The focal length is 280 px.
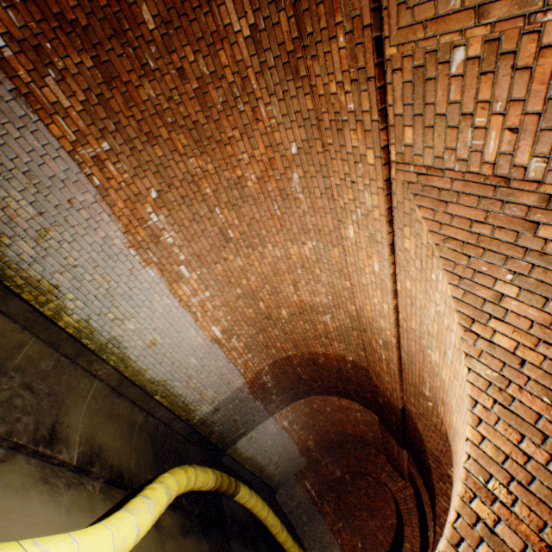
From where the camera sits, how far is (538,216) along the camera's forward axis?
5.94 feet

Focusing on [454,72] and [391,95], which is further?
[391,95]

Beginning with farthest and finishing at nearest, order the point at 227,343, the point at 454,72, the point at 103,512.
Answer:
1. the point at 227,343
2. the point at 103,512
3. the point at 454,72

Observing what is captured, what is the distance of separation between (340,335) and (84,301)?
487 centimetres

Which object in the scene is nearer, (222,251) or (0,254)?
(0,254)

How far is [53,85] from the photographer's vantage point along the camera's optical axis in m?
3.09

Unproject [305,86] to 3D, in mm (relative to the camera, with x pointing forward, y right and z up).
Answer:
(2893, 312, 1984)

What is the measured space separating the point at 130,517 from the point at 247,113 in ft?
16.1

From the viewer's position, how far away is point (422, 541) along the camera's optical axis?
8.65 metres

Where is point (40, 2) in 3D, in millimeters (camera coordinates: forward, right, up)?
(2773, -2370, 2752)

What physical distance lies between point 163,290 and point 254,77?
11.5 ft

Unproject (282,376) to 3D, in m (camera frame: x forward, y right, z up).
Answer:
(7.61, 0.18, -2.77)

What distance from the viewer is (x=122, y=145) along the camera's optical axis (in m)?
3.62

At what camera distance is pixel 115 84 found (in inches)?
129

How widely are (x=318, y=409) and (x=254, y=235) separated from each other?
701 cm

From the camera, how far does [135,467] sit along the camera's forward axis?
15.7 ft

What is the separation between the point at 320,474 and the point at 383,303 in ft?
33.4

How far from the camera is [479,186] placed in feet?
6.69

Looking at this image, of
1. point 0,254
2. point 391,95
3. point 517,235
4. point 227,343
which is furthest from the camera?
point 227,343

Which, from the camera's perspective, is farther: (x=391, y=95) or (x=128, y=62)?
(x=128, y=62)

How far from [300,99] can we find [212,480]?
23.7 feet

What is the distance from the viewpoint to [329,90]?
2.56 metres

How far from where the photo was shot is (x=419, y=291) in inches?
124
